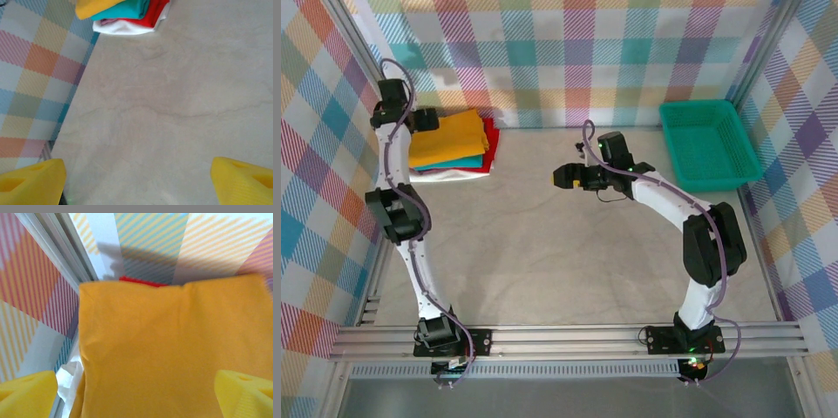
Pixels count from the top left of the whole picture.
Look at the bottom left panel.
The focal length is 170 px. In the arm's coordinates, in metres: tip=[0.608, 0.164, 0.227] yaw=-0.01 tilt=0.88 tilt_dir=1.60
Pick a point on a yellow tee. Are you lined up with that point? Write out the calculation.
Yellow tee: pixel (170, 341)
Where the gripper would land, going straight down: (139, 385)
Offset right in the image ≈ 0.039 m
Offset up in the image ≈ 0.049 m
Image right, in the arm's axes = (cos(yaw), sin(yaw)) = (cos(-0.01), sin(-0.01)) = (1.000, -0.010)
Image up, in the arm's axes = (-sin(yaw), cos(yaw)) = (0.010, 1.000)
Move = offset right × image right + offset up × image up = 0.039 × (1.000, -0.010) + 0.049 × (0.010, 1.000) = (0.039, 0.049) m
Goal = tip + move = (0.608, 0.164) + (0.039, 0.049) = (0.647, 0.213) m
Distance to move = √(0.039² + 0.049²) = 0.063 m
Lined up (within 0.02 m)? 0.063 ≥ 0.02, so no
